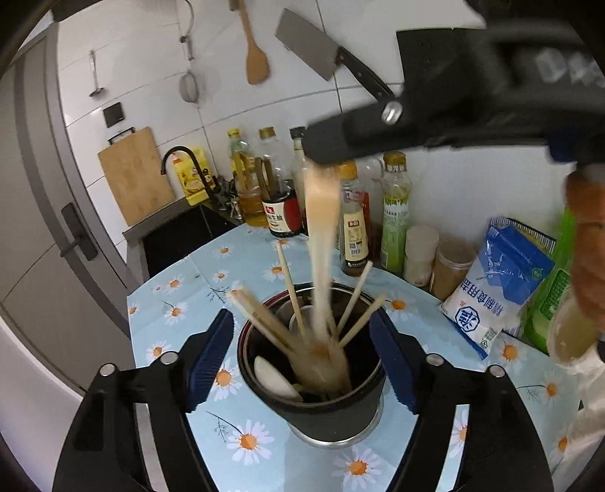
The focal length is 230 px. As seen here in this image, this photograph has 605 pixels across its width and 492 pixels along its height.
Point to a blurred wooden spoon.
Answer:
(321,242)

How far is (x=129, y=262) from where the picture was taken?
65.3 centimetres

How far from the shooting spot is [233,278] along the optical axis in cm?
47.2

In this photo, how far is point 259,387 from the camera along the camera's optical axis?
120 millimetres

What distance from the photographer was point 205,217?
954 mm

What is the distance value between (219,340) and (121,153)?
3.285 feet

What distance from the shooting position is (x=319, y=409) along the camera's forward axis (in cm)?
10.6

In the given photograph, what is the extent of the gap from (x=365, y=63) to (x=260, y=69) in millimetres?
284

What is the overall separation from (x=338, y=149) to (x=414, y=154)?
0.975 ft

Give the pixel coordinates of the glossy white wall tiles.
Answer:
(377, 56)

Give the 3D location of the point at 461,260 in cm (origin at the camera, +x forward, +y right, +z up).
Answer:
(27.0, 21.8, -1.0)

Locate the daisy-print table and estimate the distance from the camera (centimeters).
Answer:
[181, 303], 43.6 centimeters

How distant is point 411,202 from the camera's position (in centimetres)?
35.4

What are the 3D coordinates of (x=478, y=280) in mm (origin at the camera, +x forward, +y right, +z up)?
(247, 231, -36)

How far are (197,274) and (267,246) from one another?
180mm

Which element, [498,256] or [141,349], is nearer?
[498,256]

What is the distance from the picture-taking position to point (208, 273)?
1.648 ft

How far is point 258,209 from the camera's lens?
603 millimetres

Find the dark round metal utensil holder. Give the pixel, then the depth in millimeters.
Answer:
(333,412), 106 millimeters

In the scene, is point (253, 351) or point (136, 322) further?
point (136, 322)

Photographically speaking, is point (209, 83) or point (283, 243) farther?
point (209, 83)
